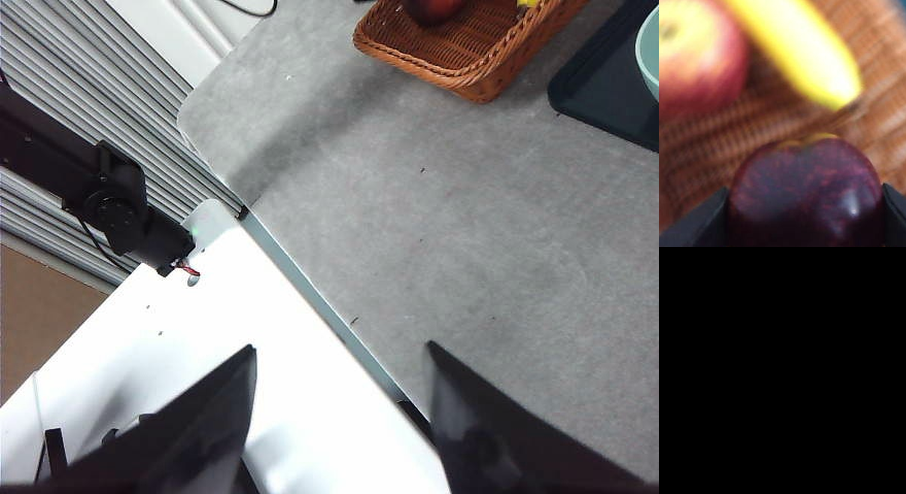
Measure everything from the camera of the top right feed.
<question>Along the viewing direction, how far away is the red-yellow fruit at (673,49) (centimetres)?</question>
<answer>16.5 centimetres.</answer>
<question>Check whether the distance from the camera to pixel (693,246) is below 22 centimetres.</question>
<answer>Yes.</answer>
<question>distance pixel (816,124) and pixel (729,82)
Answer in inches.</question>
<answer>2.8 inches.</answer>
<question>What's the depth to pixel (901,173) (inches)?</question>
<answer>8.2 inches.</answer>
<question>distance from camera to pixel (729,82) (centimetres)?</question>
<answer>18.2 centimetres.</answer>
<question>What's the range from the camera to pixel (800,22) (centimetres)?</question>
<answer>20.0 centimetres.</answer>
